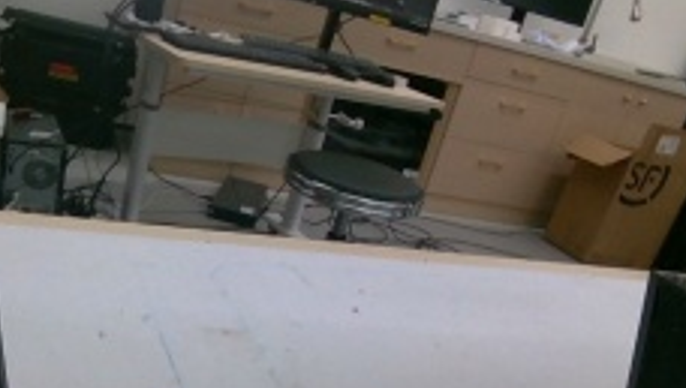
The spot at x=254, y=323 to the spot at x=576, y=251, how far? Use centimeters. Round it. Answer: about 293 cm
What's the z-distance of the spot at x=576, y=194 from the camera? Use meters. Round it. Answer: about 3.16 m
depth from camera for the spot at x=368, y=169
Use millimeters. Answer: about 1551 mm
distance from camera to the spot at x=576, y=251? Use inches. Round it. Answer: about 122 in
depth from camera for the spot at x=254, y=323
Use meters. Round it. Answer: about 0.39 m
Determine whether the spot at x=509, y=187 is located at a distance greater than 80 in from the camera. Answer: yes
